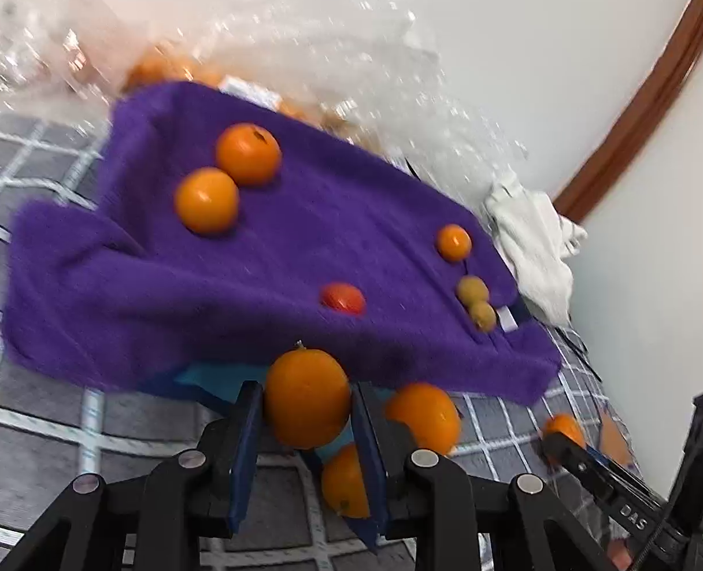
Prompt: Tell me whether the spot at pixel [429, 129] is closer to the camera than the spot at pixel [282, 22].
A: Yes B: No
Response: B

Prompt: What's the depth to the spot at pixel [146, 197]?
A: 15 cm B: 9 cm C: 5 cm D: 3 cm
Response: A

Prompt: For this image, is the spot at pixel [233, 299] less than 7 cm away from the camera?
A: No B: Yes
Response: A

Prompt: what depth is the spot at pixel [113, 385] at
A: 10 cm B: 36 cm C: 19 cm
Response: A

Prompt: The spot at pixel [205, 458] to the spot at pixel [146, 197], how far?
A: 3 cm B: 13 cm C: 28 cm D: 6 cm
Response: B

Prompt: Quick one: depth of the spot at pixel [205, 458]?
A: 7 cm B: 14 cm
Response: A

Prompt: Quick one: depth of the spot at pixel [366, 319]?
A: 15 cm B: 7 cm
Response: A

Prompt: what's the real distance the spot at pixel [366, 319] to the spot at pixel [429, 129]
A: 35 cm B: 19 cm
Response: A

